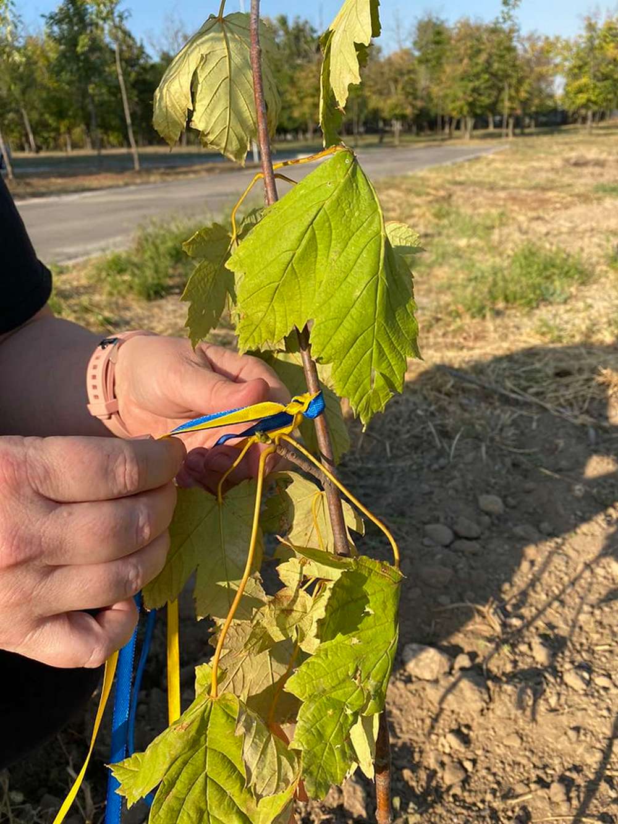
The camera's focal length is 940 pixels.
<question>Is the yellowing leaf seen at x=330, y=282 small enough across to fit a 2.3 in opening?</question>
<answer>No</answer>
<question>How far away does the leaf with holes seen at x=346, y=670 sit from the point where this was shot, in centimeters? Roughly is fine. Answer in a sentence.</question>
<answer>In camera coordinates, the leaf with holes seen at x=346, y=670 has a depth of 45 cm.</answer>
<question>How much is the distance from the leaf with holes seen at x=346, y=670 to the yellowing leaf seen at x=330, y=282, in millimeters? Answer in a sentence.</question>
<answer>The estimated distance from the yellowing leaf seen at x=330, y=282 to the leaf with holes seen at x=346, y=670 is 186 mm.</answer>
